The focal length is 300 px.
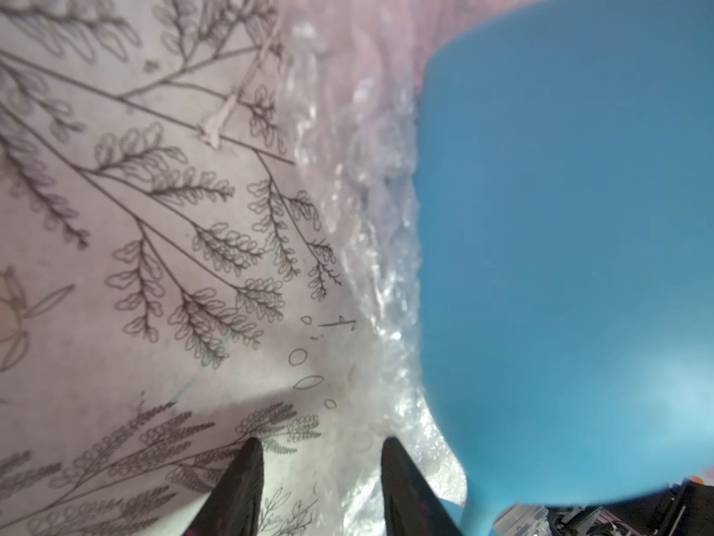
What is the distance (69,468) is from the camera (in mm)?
61

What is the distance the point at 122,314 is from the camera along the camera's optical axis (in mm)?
60

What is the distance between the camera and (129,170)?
0.180 ft

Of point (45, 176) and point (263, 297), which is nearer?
point (45, 176)

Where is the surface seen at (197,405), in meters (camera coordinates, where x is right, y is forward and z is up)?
(-0.043, 0.075, -0.034)

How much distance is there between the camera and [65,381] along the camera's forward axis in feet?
0.187

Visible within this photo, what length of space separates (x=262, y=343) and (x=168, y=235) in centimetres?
3.7

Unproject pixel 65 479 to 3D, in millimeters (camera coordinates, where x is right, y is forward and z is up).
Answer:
(-67, 61, -45)

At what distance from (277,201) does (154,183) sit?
0.088 ft

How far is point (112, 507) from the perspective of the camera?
69 mm

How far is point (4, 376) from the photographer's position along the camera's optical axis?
51 mm

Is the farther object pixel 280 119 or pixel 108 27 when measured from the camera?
pixel 280 119

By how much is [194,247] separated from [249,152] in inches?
0.95

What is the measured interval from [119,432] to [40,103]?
0.066 meters

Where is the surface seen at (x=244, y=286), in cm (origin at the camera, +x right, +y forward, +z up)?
(-2.9, 7.5, -0.4)

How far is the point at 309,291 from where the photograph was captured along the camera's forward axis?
8.7 centimetres

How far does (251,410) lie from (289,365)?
1.6 centimetres

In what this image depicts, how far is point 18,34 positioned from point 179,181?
29 mm

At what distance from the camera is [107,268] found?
0.056m

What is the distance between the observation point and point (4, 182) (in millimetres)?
45

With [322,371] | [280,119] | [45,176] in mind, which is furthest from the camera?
[322,371]

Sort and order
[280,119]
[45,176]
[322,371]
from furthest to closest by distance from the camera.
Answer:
[322,371] → [280,119] → [45,176]

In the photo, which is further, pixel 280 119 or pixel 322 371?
pixel 322 371
